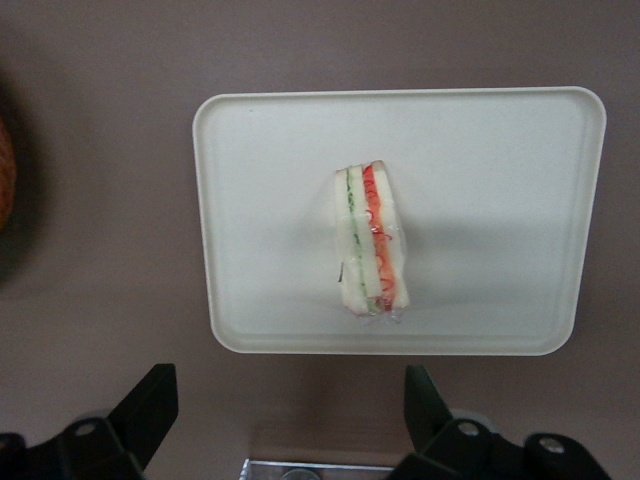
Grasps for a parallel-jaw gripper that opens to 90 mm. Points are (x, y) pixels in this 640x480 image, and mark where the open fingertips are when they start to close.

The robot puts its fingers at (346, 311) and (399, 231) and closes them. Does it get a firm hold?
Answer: No

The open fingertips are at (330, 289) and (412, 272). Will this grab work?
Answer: Yes

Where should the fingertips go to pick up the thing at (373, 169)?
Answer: [[323, 273], [421, 272]]

